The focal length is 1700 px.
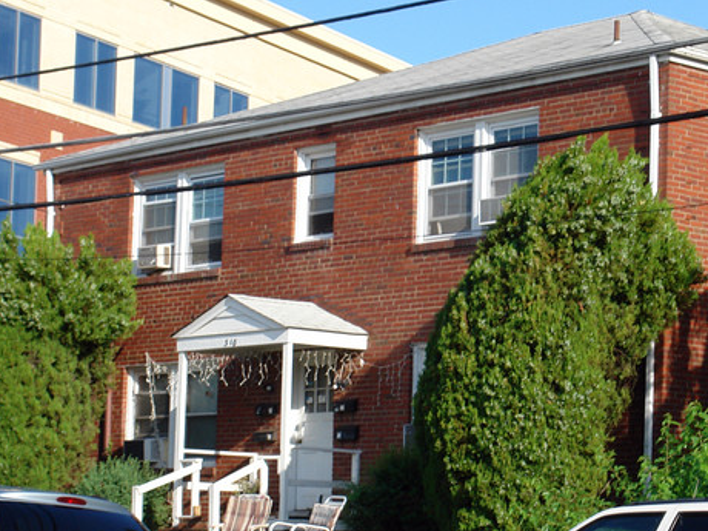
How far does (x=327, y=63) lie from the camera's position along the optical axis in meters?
54.0

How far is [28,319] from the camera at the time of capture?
2498 cm

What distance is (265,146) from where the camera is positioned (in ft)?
82.8

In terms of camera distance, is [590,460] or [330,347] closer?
[590,460]

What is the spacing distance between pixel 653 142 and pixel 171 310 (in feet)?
29.8

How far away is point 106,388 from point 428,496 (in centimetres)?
855

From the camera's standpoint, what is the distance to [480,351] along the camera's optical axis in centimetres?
1874

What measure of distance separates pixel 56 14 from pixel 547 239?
29644mm

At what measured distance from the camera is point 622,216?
1889 cm

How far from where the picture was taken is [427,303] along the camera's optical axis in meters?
22.5

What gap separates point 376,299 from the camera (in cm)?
2321

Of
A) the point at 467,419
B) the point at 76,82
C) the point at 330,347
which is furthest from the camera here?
the point at 76,82

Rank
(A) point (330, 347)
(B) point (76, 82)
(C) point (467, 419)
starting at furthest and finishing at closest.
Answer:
(B) point (76, 82), (A) point (330, 347), (C) point (467, 419)

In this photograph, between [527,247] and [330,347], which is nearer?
[527,247]

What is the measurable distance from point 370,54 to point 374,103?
31329mm

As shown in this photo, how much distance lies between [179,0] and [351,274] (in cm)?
2739

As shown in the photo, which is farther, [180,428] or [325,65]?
[325,65]

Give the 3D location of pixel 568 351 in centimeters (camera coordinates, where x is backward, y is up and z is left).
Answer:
(-1849, -94, -235)

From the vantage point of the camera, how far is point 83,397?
25952 mm

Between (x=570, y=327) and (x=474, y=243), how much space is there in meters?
3.62

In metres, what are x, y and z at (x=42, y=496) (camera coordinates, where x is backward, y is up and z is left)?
(-13.00, -1.73, 2.31)

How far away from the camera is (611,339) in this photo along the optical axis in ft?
62.2

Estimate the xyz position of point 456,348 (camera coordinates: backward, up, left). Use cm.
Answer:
(-1904, -93, -115)
